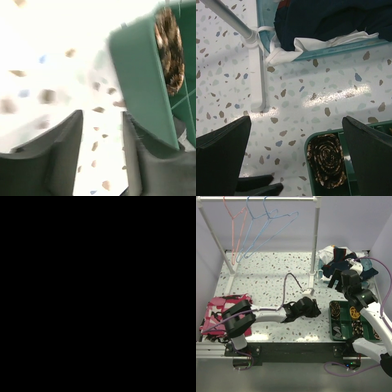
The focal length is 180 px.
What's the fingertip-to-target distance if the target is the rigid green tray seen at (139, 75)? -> 8cm.
